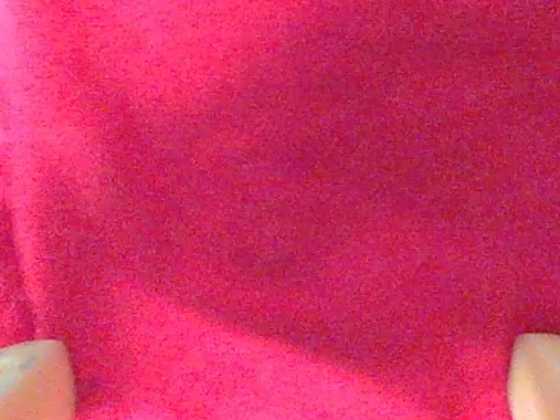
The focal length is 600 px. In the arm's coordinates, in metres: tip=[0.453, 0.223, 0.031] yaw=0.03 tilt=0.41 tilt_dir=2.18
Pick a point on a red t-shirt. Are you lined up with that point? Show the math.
Red t-shirt: at (363, 78)
Going straight down, the gripper lands at: (292, 365)
Offset right in the picture ≈ 0.010 m
Offset up in the picture ≈ 0.045 m
Picture right, in the arm's axes = (cos(yaw), sin(yaw)) = (cos(0.03), sin(0.03)) = (1.000, 0.030)
Picture up, in the arm's axes = (-sin(yaw), cos(yaw)) = (-0.030, 1.000)
Move = offset right * picture right + offset up * picture up = 0.010 * (1.000, 0.030) + 0.045 * (-0.030, 1.000) = (0.009, 0.045) m
Target = tip + move = (0.453, 0.223) + (0.009, 0.045) = (0.462, 0.268) m
Length of the move = sqrt(0.009^2 + 0.045^2) = 0.046 m
Lined up (within 0.02 m)? 0.046 >= 0.02, so no
